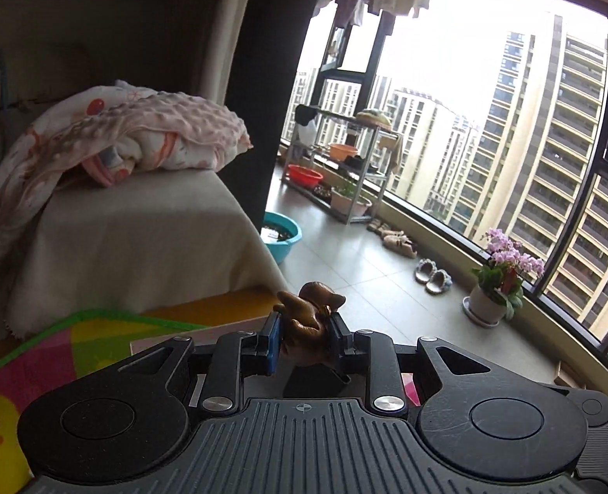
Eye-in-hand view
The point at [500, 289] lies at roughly 1.32 m from the camera.
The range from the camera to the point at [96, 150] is 0.23 m.
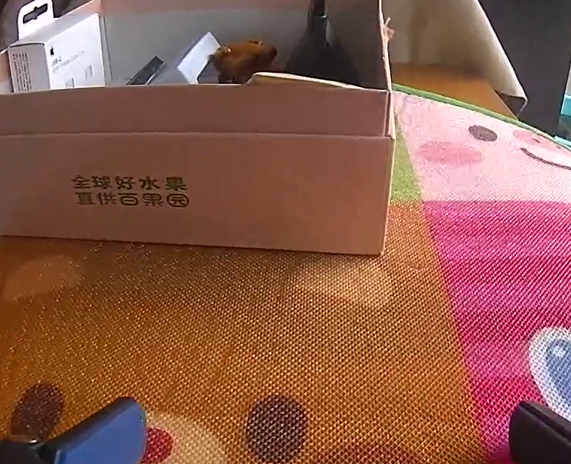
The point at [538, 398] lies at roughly 0.15 m from the camera.
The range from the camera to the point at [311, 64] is 0.29 m.
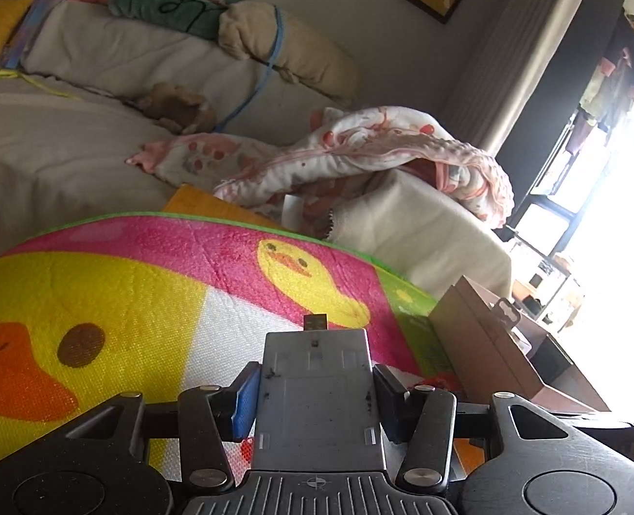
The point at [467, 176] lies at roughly 0.53 m from the camera.
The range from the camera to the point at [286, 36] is 0.91 m.
